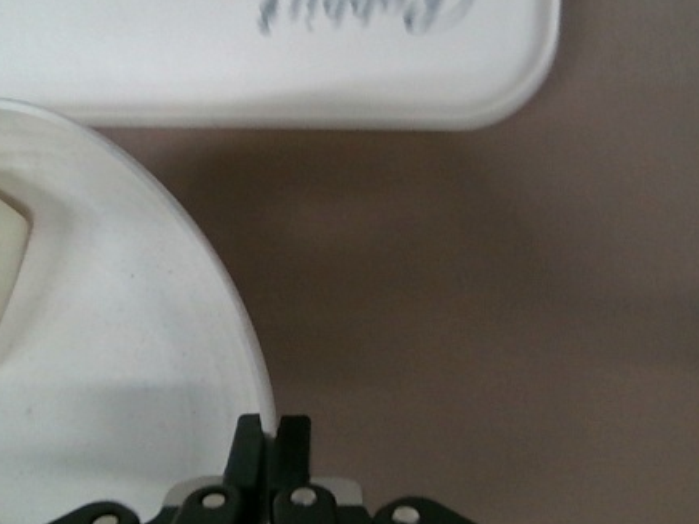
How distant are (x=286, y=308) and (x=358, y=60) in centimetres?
11.1

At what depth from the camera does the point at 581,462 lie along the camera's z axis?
258 mm

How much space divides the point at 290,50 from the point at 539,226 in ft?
0.383

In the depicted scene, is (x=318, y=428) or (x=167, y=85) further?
(x=318, y=428)

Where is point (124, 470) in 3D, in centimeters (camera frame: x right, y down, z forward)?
(-7.4, 6.8, 20.3)

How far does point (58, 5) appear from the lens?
261 mm

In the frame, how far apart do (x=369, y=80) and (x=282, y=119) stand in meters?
0.040

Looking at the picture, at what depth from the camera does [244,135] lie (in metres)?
0.258

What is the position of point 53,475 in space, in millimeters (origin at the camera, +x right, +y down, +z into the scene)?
(-102, 74, 212)

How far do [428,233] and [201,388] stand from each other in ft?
0.361

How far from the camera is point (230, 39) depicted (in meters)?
0.243

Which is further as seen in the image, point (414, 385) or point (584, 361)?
point (414, 385)

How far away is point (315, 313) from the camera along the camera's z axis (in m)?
0.273

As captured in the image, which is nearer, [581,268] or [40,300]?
[40,300]

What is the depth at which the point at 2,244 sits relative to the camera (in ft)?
0.656

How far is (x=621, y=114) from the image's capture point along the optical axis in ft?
0.718

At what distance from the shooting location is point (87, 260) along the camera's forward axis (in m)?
0.196
